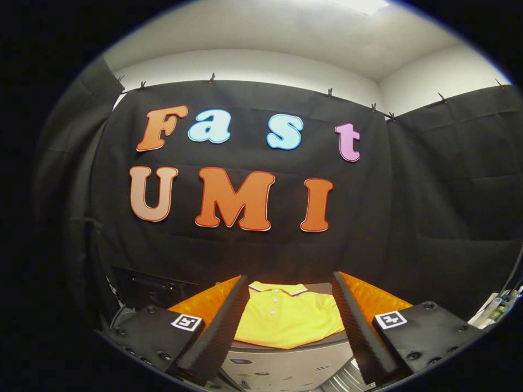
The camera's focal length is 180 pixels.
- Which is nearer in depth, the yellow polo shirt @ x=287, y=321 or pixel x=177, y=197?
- The yellow polo shirt @ x=287, y=321 is closest.
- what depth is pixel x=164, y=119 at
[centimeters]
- Depth: 96.5 cm.
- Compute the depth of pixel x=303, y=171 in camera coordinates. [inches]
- It's 40.3 in away.
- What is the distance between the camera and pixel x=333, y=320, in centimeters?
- I'd estimate 30.7 cm.
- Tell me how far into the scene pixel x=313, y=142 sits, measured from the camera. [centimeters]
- 106.0 cm from the camera.
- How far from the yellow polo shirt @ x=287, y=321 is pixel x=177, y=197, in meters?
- Just about 0.847 m.
